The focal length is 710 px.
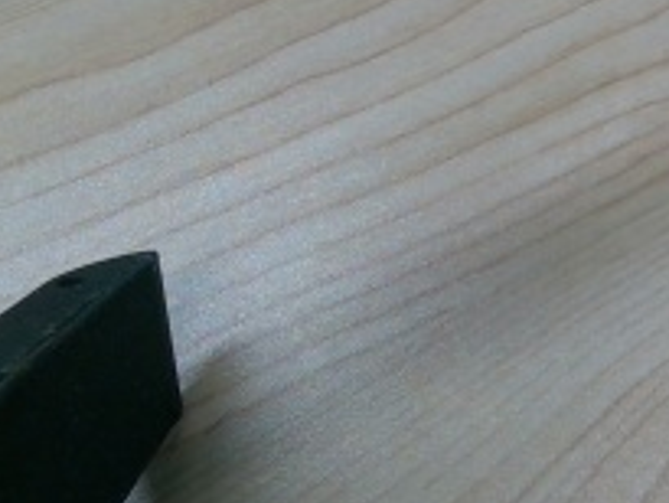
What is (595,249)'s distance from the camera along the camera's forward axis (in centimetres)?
10.0

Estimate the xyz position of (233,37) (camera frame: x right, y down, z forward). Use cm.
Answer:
(-1.7, -3.7, 12.9)

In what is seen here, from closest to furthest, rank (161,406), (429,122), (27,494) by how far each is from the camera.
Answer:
(27,494) → (161,406) → (429,122)

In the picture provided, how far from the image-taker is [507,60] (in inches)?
4.62

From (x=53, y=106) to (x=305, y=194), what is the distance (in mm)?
46

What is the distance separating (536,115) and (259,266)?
0.164 ft

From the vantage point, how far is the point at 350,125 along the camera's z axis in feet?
0.383

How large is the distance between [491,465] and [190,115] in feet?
0.242

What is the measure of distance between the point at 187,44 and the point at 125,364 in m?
0.069

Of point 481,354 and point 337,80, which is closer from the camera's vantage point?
point 481,354

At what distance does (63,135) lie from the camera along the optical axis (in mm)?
125

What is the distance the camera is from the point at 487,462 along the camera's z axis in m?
0.091

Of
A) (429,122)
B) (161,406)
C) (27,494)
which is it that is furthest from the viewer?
(429,122)

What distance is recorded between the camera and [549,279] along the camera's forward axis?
0.100m

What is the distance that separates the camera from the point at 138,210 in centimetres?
11.6

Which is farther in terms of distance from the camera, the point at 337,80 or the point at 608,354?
the point at 337,80

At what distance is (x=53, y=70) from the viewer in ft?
0.430

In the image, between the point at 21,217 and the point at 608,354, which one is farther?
the point at 21,217

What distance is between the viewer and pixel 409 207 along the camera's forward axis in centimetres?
10.9

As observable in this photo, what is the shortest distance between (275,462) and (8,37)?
9.0 centimetres

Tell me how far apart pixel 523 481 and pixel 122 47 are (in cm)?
9.8

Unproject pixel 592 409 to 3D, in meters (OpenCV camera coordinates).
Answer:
(0.035, 0.021, 0.091)

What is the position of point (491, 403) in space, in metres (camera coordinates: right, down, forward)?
(0.021, 0.021, 0.094)
